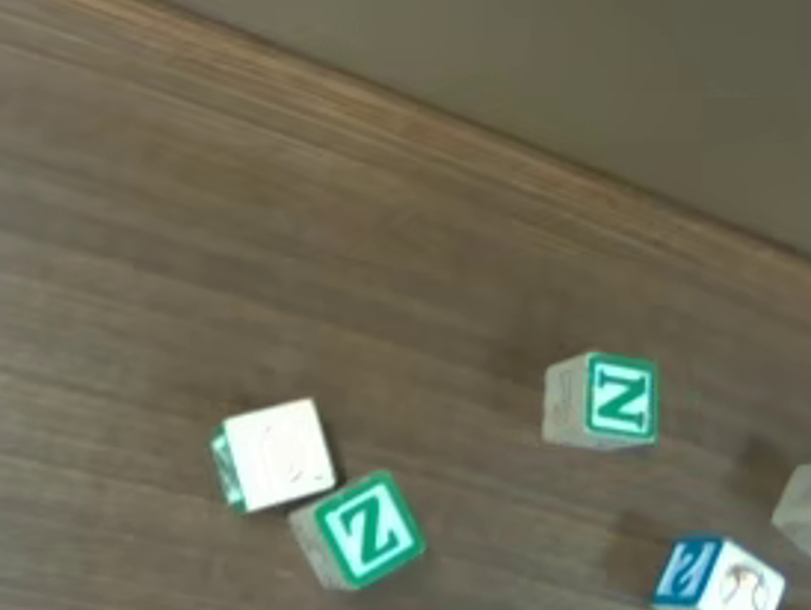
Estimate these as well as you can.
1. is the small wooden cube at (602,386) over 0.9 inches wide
yes
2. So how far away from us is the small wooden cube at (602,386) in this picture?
Estimated at 13.6 inches.
